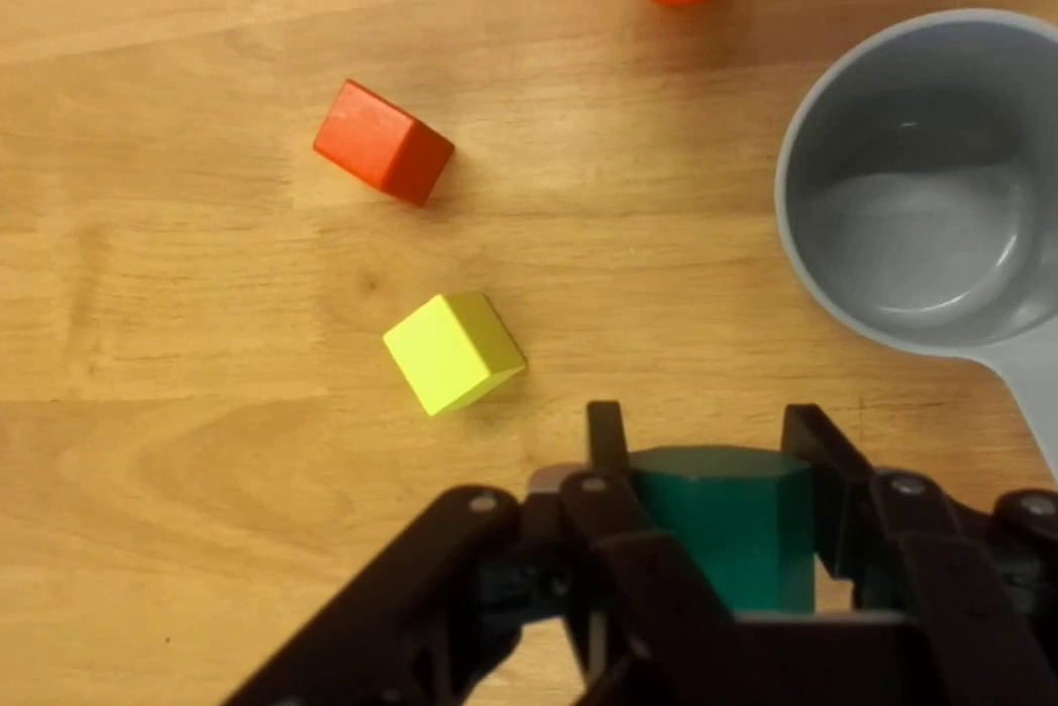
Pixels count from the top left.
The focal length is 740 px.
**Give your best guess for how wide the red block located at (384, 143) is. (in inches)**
1.1 in.

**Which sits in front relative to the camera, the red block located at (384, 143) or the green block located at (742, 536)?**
The green block.

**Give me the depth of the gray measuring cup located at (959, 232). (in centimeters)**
23.9 cm.

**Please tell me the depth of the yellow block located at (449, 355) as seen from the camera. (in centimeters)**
25.5 cm.

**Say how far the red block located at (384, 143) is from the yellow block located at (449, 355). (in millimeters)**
76 mm.

